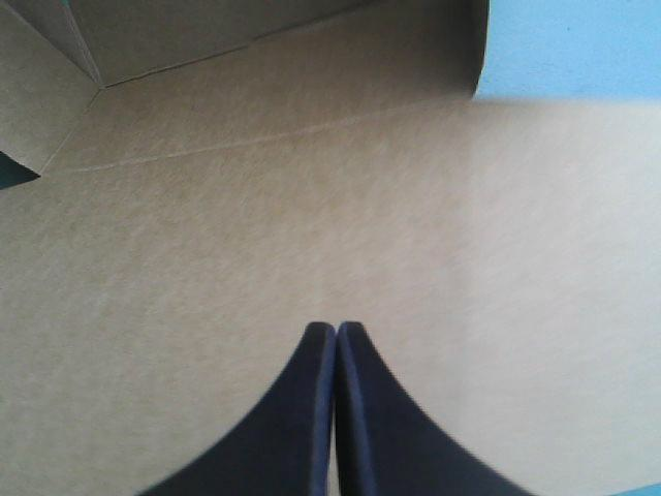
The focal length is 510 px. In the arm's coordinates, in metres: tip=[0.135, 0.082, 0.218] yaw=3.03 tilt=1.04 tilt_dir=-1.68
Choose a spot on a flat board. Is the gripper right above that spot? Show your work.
Flat board: pixel (259, 207)
Where the gripper would land: (329, 490)
Error right in the image ≈ -0.048 m
Error up in the image ≈ 0.165 m
Image right, in the arm's axes = (cos(yaw), sin(yaw)) = (cos(3.03), sin(3.03)) = (-0.994, 0.111)
Image up, in the arm's axes = (-sin(yaw), cos(yaw)) = (-0.111, -0.994)
Move = error right × image right + error up × image up = -0.048 × (-0.994, 0.111) + 0.165 × (-0.111, -0.994) = (0.029, -0.169) m
Goal = tip + move = (0.135, 0.082) + (0.029, -0.169) = (0.164, -0.087) m
Distance to move = √(0.029² + (-0.169)²) = 0.171 m
Lined up (within 0.02 m)? 0.171 ≥ 0.02, so no
